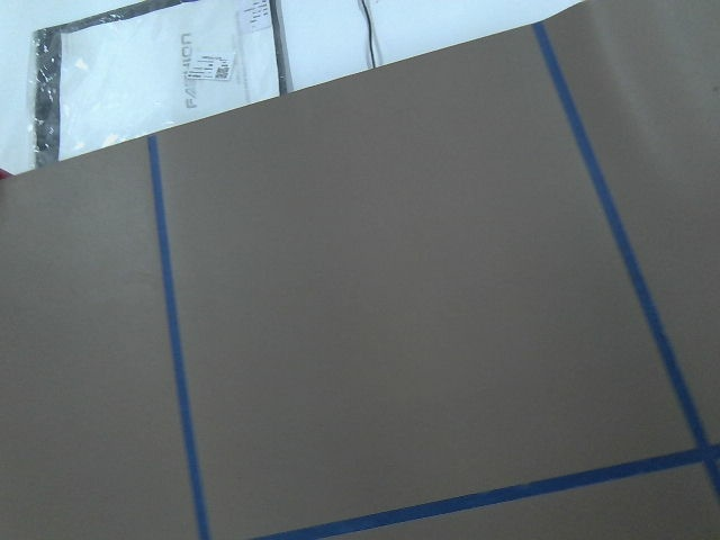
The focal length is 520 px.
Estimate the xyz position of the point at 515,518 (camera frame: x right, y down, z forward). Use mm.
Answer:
(116, 183, 390)

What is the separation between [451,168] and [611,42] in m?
0.193

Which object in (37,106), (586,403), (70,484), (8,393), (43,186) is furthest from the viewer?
(37,106)

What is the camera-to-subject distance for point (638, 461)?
0.388 metres

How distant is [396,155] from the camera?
1.599 ft

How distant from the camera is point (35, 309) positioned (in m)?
0.500

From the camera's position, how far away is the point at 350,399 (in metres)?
0.431

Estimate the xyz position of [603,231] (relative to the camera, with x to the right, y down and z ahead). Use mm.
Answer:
(203, -35, 437)

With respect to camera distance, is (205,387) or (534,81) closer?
(205,387)

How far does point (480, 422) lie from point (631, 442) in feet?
0.364

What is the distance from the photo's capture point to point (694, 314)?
409 millimetres

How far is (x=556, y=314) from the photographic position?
16.73 inches

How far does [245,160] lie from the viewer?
0.510 meters

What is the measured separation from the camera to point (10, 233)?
0.525 metres

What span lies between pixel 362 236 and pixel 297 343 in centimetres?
11.1

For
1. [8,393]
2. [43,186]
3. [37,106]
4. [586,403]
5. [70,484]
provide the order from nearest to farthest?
[586,403]
[70,484]
[8,393]
[43,186]
[37,106]

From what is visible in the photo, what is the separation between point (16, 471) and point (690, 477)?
55.3 centimetres

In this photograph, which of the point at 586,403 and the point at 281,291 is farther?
the point at 281,291

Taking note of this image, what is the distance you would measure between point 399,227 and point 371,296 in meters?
0.067

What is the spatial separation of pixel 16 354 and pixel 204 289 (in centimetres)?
19.2

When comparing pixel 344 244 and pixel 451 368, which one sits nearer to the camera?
pixel 451 368

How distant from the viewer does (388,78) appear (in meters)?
0.512

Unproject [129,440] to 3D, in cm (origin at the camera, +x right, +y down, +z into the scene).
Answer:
(-19.9, 14.5, 45.1)
